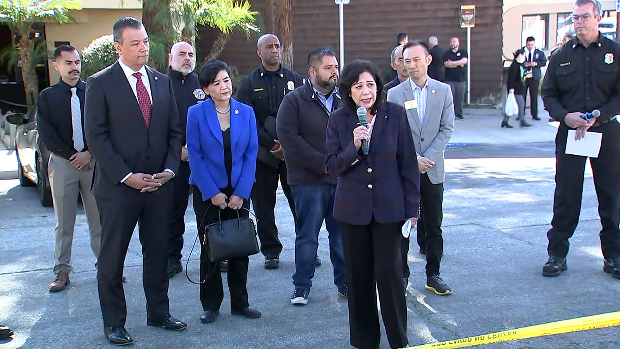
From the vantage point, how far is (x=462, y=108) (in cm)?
1830

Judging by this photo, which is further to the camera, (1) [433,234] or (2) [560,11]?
(2) [560,11]

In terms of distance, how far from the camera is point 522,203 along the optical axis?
8680 millimetres

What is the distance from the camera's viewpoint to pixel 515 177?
10523 millimetres

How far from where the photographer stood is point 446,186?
32.9ft

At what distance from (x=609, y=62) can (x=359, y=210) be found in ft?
9.58

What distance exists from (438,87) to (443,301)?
1.72 m

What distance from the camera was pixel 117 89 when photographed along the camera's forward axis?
457cm

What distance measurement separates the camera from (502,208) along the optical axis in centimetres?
840

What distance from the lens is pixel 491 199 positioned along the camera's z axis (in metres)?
8.95

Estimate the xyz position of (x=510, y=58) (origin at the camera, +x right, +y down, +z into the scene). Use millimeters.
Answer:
(6148, -3553, 20344)

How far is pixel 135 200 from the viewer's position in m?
4.62

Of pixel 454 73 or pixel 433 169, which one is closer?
pixel 433 169

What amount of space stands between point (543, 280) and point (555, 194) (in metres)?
0.82

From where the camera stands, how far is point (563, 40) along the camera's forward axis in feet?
57.2

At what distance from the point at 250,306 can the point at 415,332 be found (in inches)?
54.9

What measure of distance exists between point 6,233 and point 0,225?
0.51 metres

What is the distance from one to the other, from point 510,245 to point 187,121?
364cm

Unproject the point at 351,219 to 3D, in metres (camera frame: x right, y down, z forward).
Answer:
(0.26, 0.28, 4.10)

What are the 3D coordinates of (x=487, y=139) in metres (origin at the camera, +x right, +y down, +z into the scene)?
(4.01, -0.79, 14.95)

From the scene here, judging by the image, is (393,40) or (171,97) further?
(393,40)

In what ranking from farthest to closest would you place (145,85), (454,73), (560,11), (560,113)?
(560,11) → (454,73) → (560,113) → (145,85)

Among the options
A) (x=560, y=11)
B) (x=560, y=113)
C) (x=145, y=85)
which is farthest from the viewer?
(x=560, y=11)
